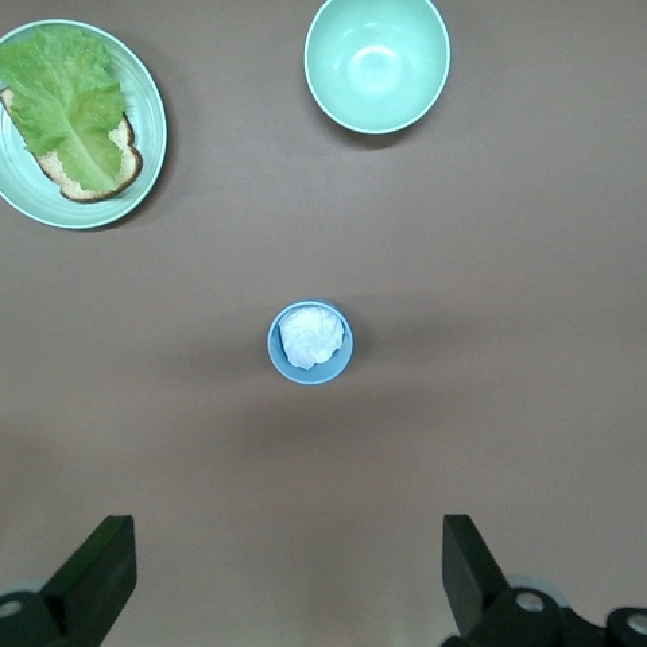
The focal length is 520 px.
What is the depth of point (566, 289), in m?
0.57
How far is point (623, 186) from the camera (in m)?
0.55
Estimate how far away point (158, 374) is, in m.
0.60
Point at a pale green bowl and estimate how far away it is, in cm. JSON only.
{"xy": [378, 54], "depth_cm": 51.9}
